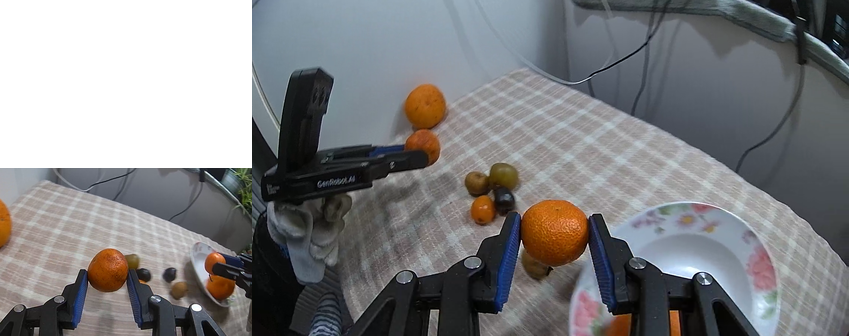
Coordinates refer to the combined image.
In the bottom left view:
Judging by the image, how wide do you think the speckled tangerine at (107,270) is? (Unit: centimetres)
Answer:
3.5 centimetres
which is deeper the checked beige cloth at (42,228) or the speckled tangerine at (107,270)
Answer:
the checked beige cloth
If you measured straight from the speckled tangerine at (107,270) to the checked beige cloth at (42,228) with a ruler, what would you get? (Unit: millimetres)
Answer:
156 millimetres
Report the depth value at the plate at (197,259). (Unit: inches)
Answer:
10.6 inches
